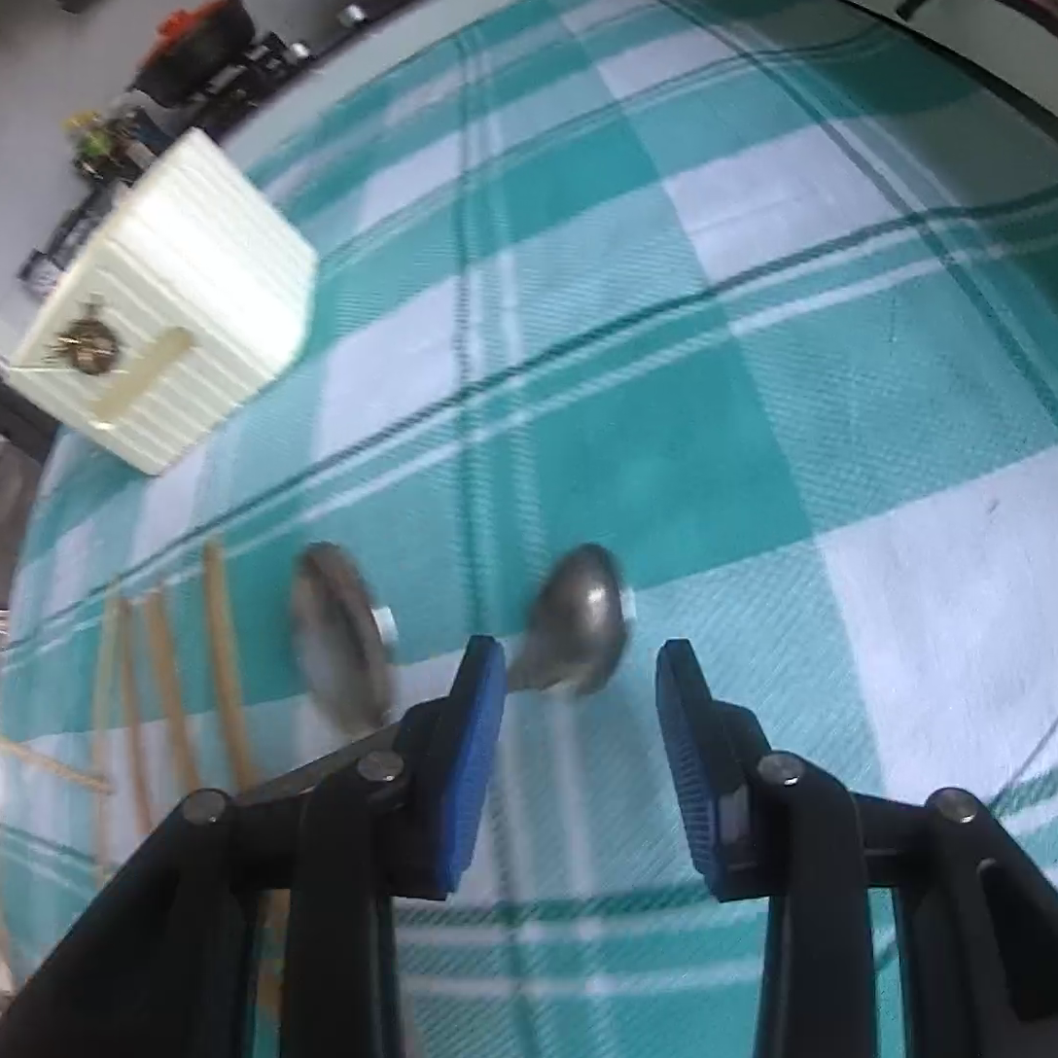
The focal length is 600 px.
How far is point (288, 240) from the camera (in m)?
0.31
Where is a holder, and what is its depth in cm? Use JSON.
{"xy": [168, 330], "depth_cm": 24.1}
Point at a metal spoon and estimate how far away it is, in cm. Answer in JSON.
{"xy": [581, 626], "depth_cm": 14.0}
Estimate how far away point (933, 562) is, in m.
0.13
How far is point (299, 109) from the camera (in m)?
0.52
